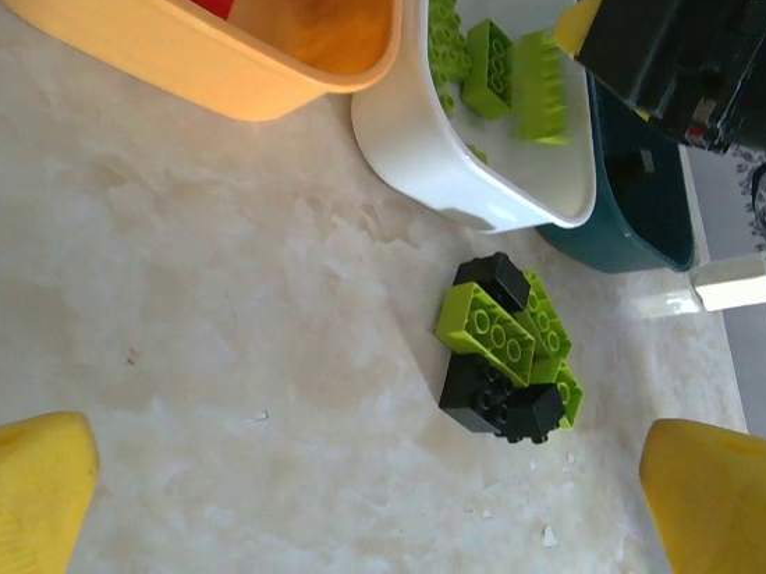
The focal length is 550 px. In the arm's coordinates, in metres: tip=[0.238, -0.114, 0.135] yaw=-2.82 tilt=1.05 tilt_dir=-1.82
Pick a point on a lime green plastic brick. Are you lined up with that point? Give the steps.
Lime green plastic brick: at (474, 323)
Going straight down, the gripper lands at: (105, 445)
Error right in the picture ≈ 0.173 m
Error up in the picture ≈ 0.065 m
Picture right, in the arm's axes = (cos(yaw), sin(yaw)) = (cos(-2.82), sin(-2.82)) = (-0.949, -0.316)
Picture up, in the arm's axes = (-sin(yaw), cos(yaw)) = (0.316, -0.949)
Move = error right × picture right + error up × picture up = 0.173 × (-0.949, -0.316) + 0.065 × (0.316, -0.949) = (-0.144, -0.116) m
New position = tip + move = (0.238, -0.114) + (-0.144, -0.116) = (0.094, -0.230) m
Length of the move = √((-0.144)² + (-0.116)²) = 0.185 m
Lined up (within 0.02 m)? 0.185 ≥ 0.02, so no
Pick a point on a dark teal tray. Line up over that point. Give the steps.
Dark teal tray: at (659, 231)
Going straight down, the gripper lands at: (105, 445)
Error right in the picture ≈ 0.403 m
Error up in the picture ≈ 0.173 m
Picture right, in the arm's axes = (cos(yaw), sin(yaw)) = (cos(-2.82), sin(-2.82)) = (-0.949, -0.316)
Picture up, in the arm's axes = (-sin(yaw), cos(yaw)) = (0.316, -0.949)
Move = error right × picture right + error up × picture up = 0.403 × (-0.949, -0.316) + 0.173 × (0.316, -0.949) = (-0.328, -0.292) m
New position = tip + move = (0.238, -0.114) + (-0.328, -0.292) = (-0.090, -0.406) m
Length of the move = √((-0.328)² + (-0.292)²) = 0.439 m
Lined up before moving (within 0.02 m)? 0.439 ≥ 0.02, so no
